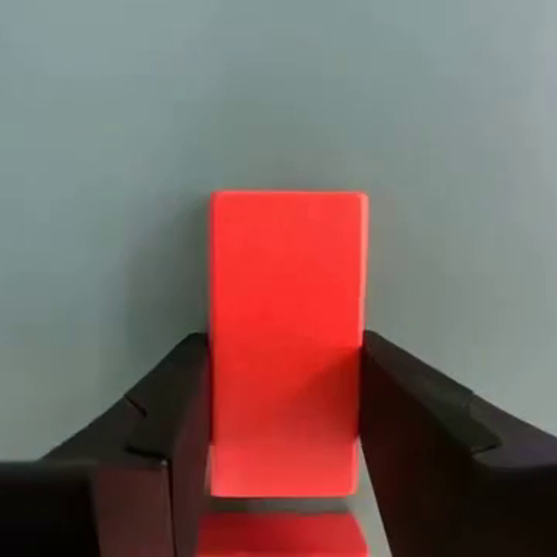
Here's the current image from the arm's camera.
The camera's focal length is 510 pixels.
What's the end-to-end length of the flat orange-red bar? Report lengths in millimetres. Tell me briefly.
The estimate for the length of the flat orange-red bar is 59 millimetres.
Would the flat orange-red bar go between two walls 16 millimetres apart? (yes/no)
No.
